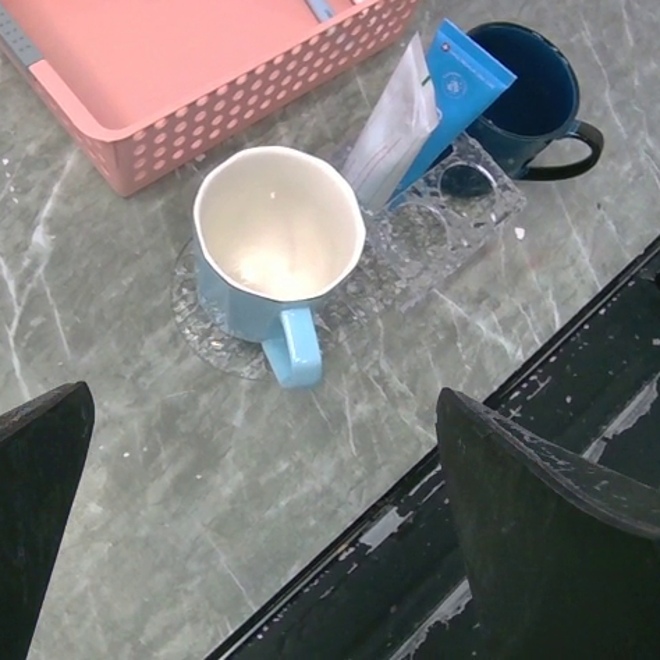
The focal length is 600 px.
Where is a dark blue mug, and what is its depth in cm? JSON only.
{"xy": [528, 120], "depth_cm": 43.0}
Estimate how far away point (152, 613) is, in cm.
33.3
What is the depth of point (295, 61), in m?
0.381
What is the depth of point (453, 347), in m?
0.416
